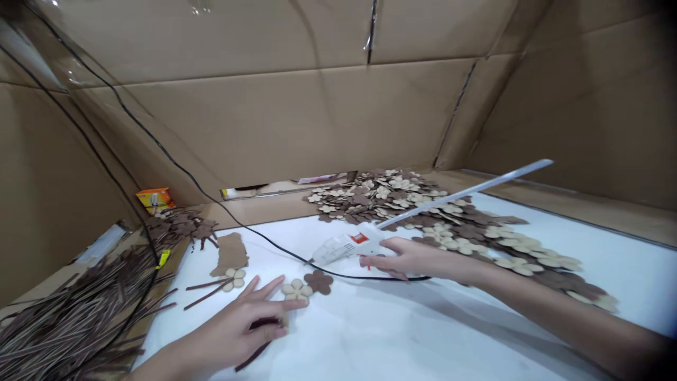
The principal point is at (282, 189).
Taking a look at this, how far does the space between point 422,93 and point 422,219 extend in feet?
1.58

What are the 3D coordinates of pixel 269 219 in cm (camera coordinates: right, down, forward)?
(-3.5, 11.0, 46.3)

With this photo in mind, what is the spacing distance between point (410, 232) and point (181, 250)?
0.51 meters

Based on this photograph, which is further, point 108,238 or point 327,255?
point 108,238

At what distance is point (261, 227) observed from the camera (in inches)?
17.21

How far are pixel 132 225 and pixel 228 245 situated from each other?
1.094 feet

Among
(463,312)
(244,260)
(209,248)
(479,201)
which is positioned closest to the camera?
(463,312)

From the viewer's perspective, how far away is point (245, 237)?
39.9cm

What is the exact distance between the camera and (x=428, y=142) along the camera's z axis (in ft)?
1.89

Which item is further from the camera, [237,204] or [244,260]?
[237,204]

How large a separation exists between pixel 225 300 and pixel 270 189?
453mm

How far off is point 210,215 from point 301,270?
1.099ft

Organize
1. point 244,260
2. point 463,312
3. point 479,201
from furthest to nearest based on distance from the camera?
1. point 479,201
2. point 244,260
3. point 463,312

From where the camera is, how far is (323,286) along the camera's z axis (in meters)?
0.26

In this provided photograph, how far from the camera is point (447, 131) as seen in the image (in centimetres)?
56.3

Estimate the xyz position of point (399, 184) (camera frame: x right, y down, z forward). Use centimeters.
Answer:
(32.5, -2.1, 46.3)

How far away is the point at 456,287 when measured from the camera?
241 millimetres

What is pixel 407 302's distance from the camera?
0.752 feet

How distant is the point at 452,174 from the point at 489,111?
0.912 ft

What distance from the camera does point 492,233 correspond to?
0.31m

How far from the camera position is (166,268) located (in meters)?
0.33

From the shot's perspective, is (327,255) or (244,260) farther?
(244,260)

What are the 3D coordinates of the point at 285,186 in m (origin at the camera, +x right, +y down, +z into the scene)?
(0.012, -0.015, 0.654)
